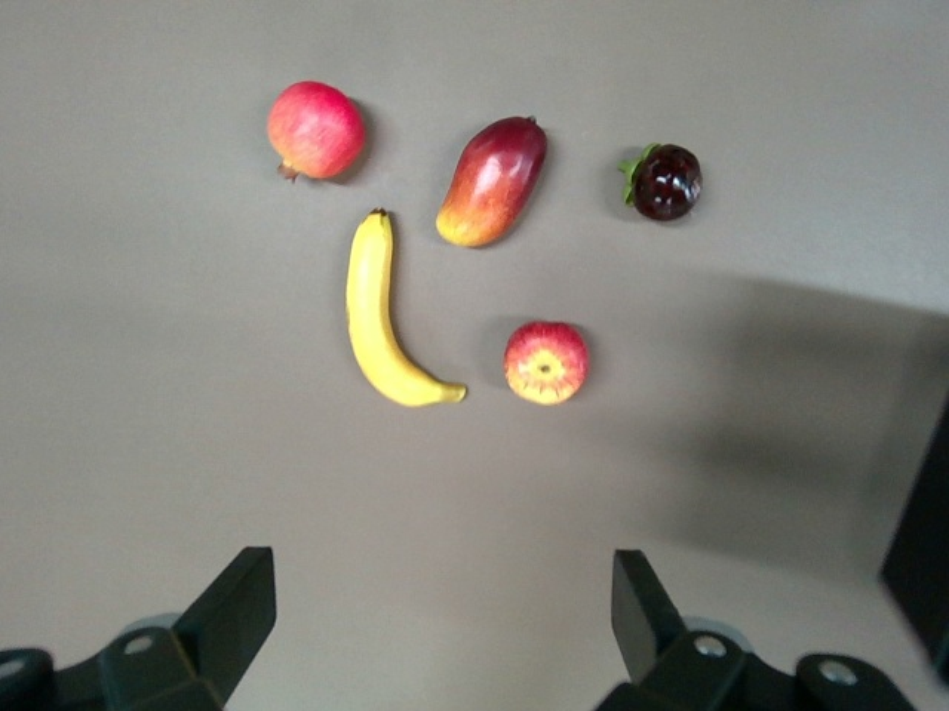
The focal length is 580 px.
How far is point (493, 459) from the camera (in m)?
0.572
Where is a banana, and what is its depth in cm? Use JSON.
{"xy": [387, 366], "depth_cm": 53.2}
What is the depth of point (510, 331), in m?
0.548
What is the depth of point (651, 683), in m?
0.089
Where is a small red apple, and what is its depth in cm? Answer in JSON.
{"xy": [544, 354], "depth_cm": 48.4}
